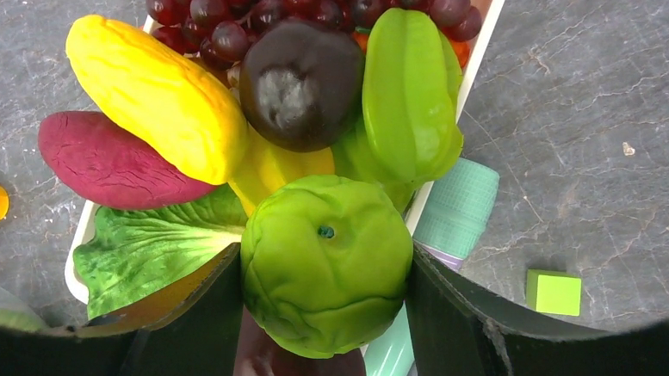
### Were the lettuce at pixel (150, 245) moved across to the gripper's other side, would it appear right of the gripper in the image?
Yes.

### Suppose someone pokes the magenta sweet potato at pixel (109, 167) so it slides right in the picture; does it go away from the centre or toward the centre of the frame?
Toward the centre.

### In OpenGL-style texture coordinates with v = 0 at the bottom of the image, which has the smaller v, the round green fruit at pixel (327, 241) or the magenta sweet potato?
The round green fruit.

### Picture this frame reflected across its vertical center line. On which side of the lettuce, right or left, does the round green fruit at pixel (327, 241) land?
Left.

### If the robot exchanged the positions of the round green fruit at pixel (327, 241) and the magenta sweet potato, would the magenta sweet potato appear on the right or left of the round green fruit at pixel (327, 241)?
Right.

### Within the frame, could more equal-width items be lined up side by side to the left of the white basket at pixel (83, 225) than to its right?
No.

